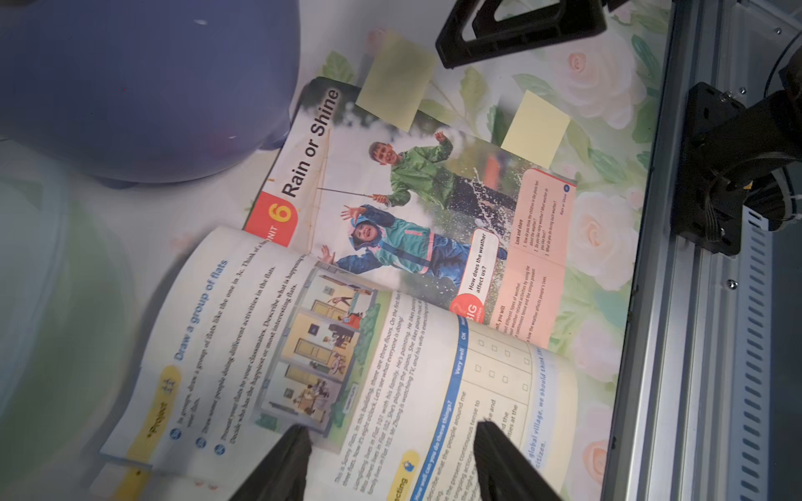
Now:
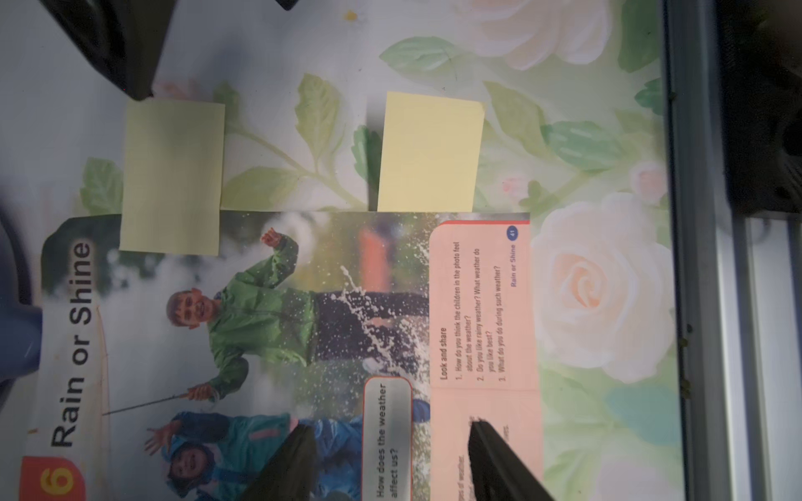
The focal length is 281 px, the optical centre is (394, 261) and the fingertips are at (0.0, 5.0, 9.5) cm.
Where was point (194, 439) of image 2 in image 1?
[372, 221]
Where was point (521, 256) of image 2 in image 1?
[568, 201]
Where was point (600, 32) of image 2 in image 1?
[626, 117]
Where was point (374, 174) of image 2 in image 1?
[497, 132]
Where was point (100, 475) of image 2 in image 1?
[309, 219]
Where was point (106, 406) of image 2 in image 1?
[321, 184]
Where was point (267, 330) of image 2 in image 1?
[425, 183]
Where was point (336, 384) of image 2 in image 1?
[458, 224]
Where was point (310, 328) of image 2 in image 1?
[449, 191]
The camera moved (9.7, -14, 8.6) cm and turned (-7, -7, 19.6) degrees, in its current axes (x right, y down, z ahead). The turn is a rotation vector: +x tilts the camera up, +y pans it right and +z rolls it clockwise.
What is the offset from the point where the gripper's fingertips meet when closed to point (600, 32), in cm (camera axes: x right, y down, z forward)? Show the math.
Match in image 1: (626, 117)
Lens distortion: small
Corrected for the turn = (626, 117) rotated by (7, 7, -19.6) degrees = (633, -44)
Shift in y = -44 - 32 = -76 px
Pixels from centre = -44 - 261 = -305 px
Depth = (focal length * move down - pixels from centre * move ahead) / shift = (281 * (-14) - (-305) * 8.6) / (-76) = (-3934 - (-2623)) / (-76) = -1311 / (-76) = 17.2 cm
Right of the camera ~ 12.7 cm
Down from the camera ~ -13.2 cm
Offset = (right, down, depth) - fingertips = (12.7, -13.2, 17.2) - (0.0, 5.0, 9.5) = (12.7, -18.2, 7.7) cm
Between the fingers? no
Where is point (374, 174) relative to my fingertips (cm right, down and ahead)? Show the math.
Match in image 1: (497, 132)
Lens distortion: small
Corrected for the turn = (497, 132) rotated by (7, 7, -19.6) degrees = (484, 43)
Shift in y = 43 - 174 = -131 px
Pixels from centre = 43 - 261 = -218 px
Depth = (focal length * move down - pixels from centre * move ahead) / shift = (281 * (-14) - (-218) * 8.6) / (-131) = (-3934 - (-1874.8)) / (-131) = -2059.2 / (-131) = 15.7 cm
Right of the camera ~ -1.1 cm
Down from the camera ~ -4.6 cm
Offset = (right, down, depth) - fingertips = (-1.1, -4.6, 15.7) - (0.0, 5.0, 9.5) = (-1.1, -9.6, 6.2) cm
Between the fingers? no
